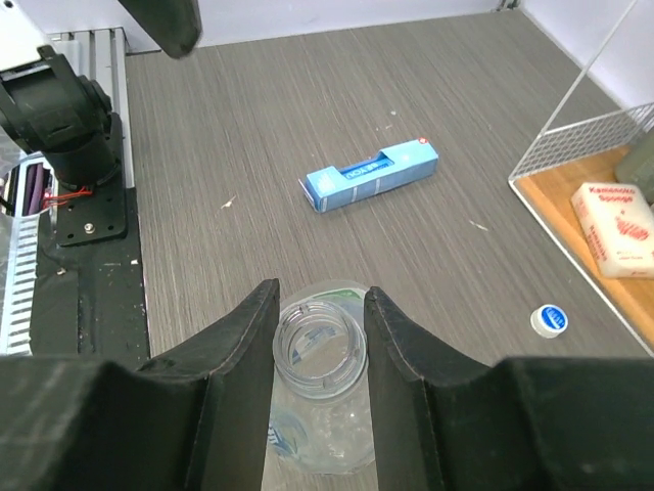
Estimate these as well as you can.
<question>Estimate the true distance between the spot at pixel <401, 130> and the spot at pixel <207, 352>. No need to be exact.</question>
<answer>51 cm.</answer>
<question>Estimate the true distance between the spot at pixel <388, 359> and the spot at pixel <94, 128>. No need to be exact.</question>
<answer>41 cm.</answer>
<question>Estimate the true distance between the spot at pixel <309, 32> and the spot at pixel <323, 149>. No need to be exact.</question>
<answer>32 cm.</answer>
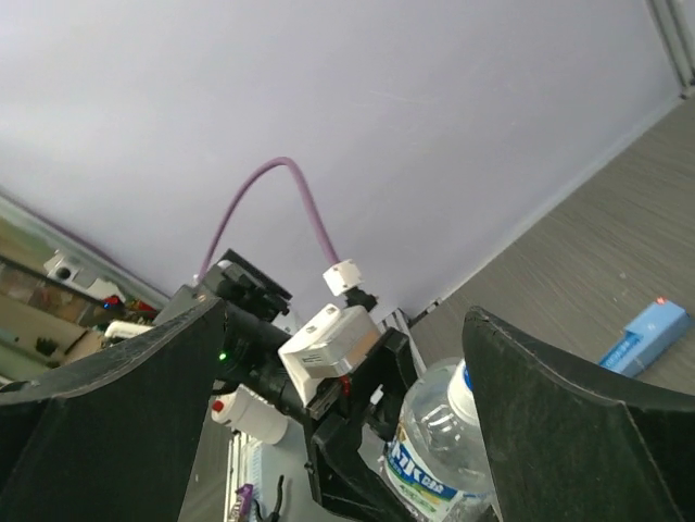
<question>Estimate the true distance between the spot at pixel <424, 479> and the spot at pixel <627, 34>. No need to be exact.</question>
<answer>87 cm.</answer>
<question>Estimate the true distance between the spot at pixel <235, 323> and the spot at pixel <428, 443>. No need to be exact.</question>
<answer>15 cm.</answer>
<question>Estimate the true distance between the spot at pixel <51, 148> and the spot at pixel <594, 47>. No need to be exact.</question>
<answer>95 cm.</answer>
